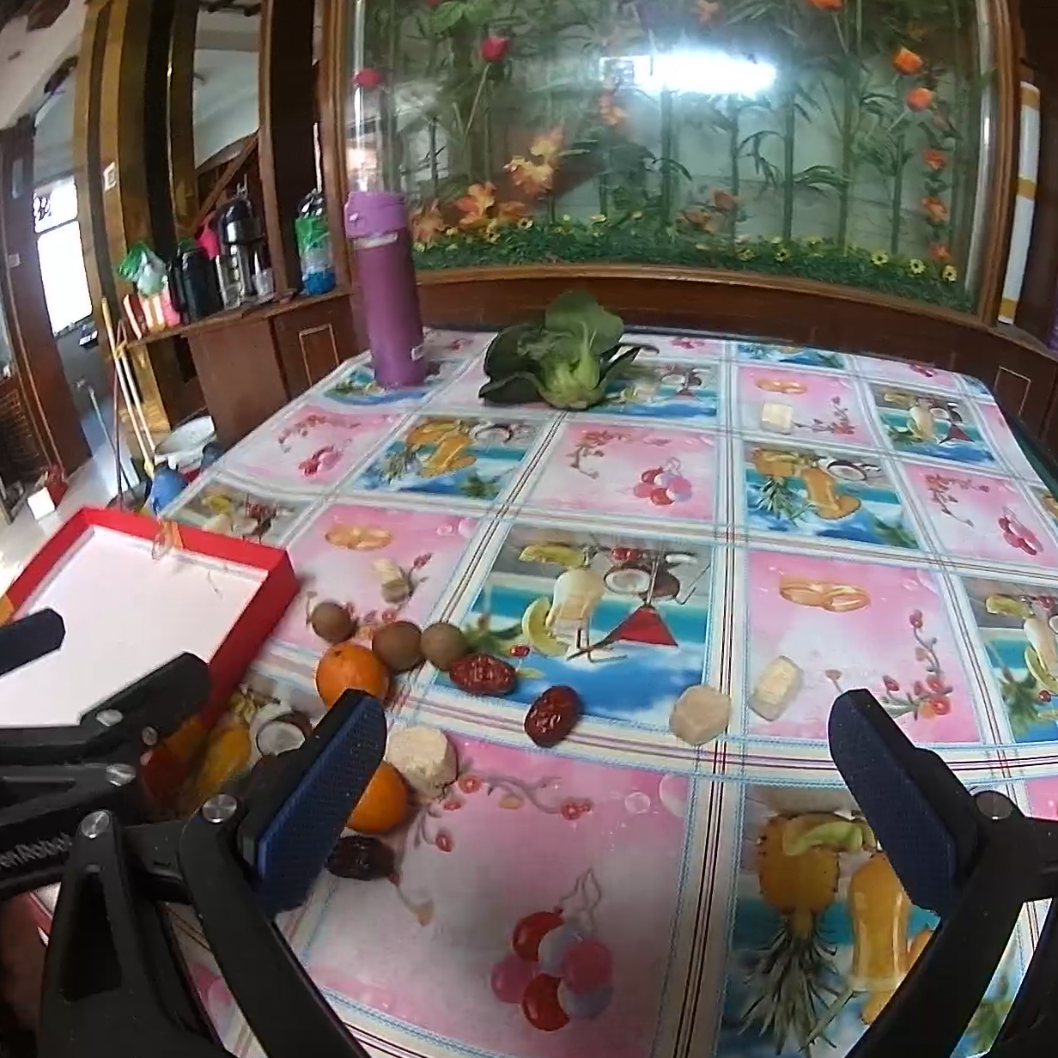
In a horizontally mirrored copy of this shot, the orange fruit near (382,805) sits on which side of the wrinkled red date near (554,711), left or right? right
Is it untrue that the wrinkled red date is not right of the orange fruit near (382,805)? yes
